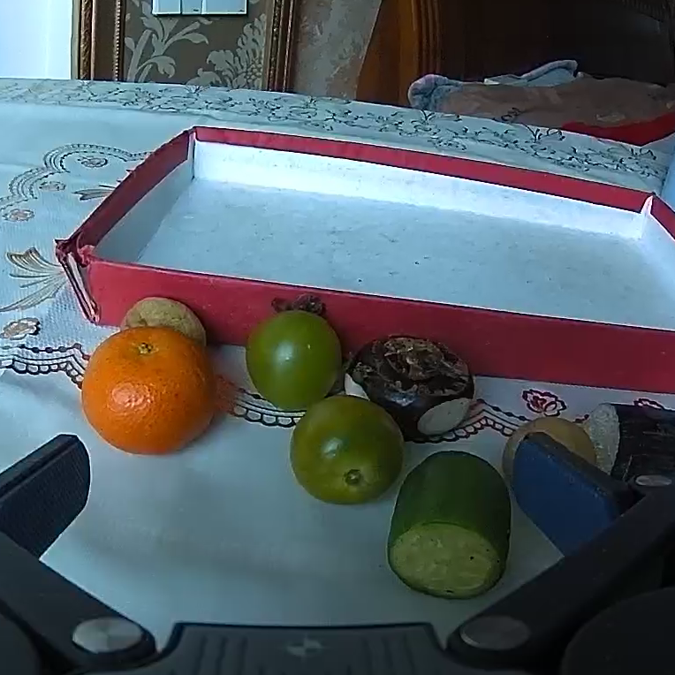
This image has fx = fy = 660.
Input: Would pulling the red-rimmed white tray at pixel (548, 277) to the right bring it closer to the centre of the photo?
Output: No
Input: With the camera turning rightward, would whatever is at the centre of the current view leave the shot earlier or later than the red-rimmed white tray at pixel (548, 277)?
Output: Earlier
